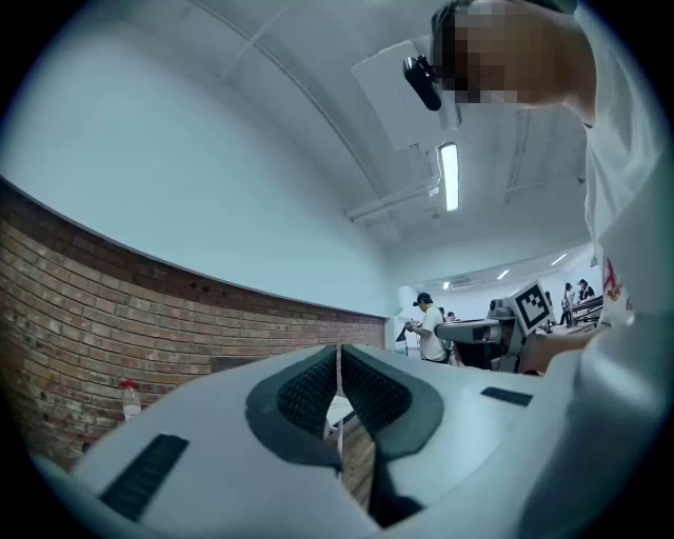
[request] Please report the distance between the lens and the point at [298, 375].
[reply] 0.07 m
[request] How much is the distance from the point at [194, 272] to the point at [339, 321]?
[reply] 1.54 m
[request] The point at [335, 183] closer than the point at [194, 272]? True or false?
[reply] false
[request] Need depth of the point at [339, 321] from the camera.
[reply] 1.84 m
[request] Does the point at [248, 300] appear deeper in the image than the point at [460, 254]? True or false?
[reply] false
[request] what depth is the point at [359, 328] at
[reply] 2.21 m
